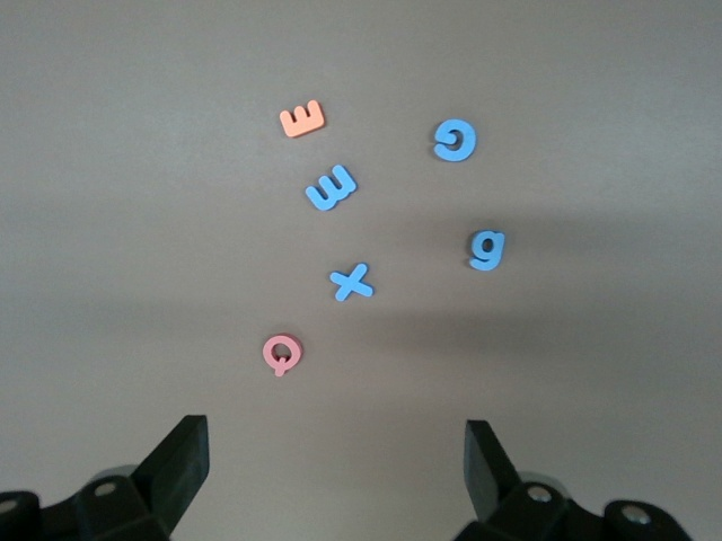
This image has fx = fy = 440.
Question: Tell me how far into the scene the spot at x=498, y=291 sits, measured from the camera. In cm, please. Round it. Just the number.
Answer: 37

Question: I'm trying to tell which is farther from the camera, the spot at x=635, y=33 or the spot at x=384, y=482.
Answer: spot at x=384, y=482

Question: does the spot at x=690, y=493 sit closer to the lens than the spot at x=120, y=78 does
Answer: no

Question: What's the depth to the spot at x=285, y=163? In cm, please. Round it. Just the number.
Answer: 35

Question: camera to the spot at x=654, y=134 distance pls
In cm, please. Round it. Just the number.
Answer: 34

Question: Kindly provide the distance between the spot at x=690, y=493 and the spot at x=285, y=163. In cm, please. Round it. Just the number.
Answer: 47

